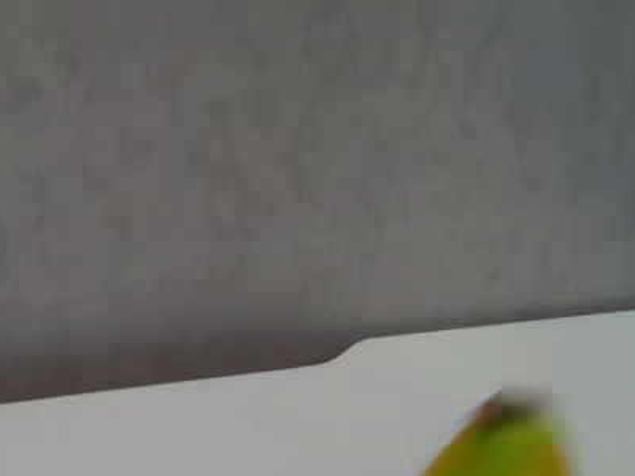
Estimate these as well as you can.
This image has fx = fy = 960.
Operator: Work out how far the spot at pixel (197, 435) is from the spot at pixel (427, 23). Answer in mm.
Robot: ~261 mm
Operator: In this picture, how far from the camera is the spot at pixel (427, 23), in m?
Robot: ~0.549 m
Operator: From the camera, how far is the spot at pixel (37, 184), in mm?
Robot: ~504 mm
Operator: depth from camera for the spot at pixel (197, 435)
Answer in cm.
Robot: ~51.6 cm
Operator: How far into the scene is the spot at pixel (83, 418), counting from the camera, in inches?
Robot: ~20.2 in
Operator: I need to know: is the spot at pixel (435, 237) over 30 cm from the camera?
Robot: yes
